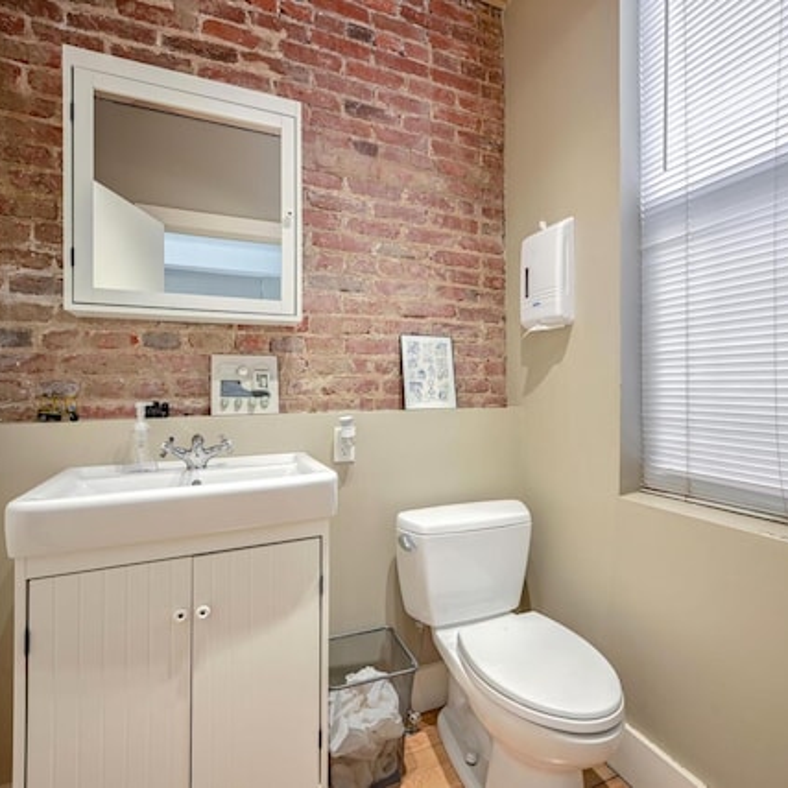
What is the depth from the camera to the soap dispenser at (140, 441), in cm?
137.6
